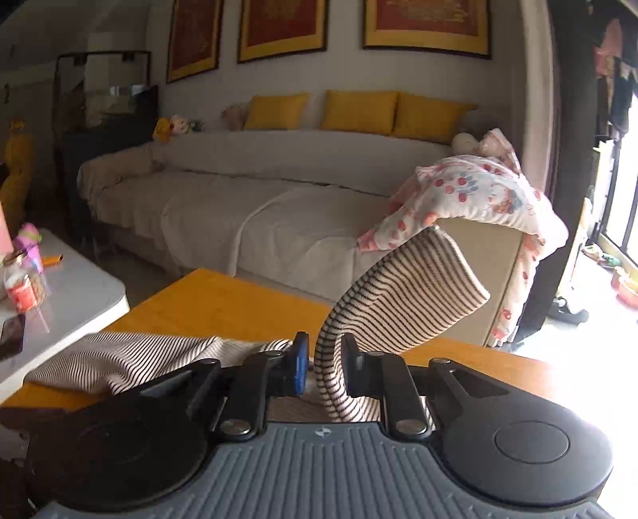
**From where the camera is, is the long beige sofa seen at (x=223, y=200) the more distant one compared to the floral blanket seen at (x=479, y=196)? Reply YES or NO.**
YES

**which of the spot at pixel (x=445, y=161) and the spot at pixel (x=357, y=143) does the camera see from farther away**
the spot at pixel (x=357, y=143)

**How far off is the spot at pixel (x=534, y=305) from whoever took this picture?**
about 1.10 metres

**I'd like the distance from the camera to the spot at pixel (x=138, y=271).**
about 1.48 metres

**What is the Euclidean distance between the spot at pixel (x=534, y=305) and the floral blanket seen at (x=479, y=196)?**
about 0.85 metres

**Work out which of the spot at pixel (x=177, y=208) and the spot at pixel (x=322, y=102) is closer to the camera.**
the spot at pixel (x=177, y=208)

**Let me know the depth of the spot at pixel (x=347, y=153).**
about 1.43 metres

